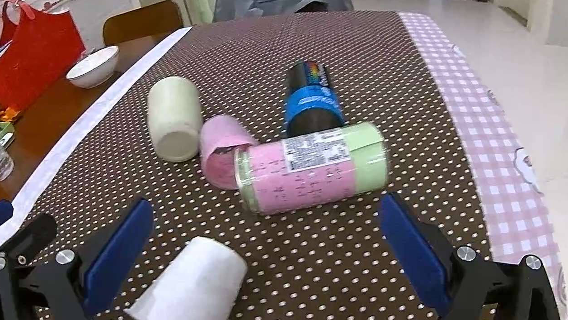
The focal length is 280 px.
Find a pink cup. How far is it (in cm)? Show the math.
Pixel: (223, 135)
Opposite edges: (208, 180), (237, 120)
Span in the image = √((237 - 208)² + (180 - 120)²) = 67 px
Physical span ≈ 7.3 cm
Depth = focal length · physical span / span in the image = 280 · 7.3 / 67 = 30.5 cm
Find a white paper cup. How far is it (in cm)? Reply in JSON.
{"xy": [188, 303], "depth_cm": 15.8}
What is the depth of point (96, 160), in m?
0.389
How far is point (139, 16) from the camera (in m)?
1.040
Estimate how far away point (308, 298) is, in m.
0.192
